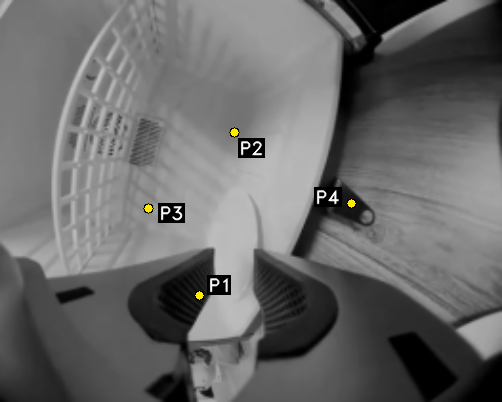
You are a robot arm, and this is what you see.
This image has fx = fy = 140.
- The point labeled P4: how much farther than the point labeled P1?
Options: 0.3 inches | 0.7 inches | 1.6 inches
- 1.6 inches
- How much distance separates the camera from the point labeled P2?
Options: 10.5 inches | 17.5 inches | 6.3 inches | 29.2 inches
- 10.5 inches
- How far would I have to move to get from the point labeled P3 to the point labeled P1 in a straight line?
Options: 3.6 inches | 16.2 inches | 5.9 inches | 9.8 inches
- 9.8 inches
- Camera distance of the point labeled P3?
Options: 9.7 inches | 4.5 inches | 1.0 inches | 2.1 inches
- 9.7 inches
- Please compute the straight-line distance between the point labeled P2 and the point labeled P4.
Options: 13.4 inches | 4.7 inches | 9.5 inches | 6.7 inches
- 9.5 inches
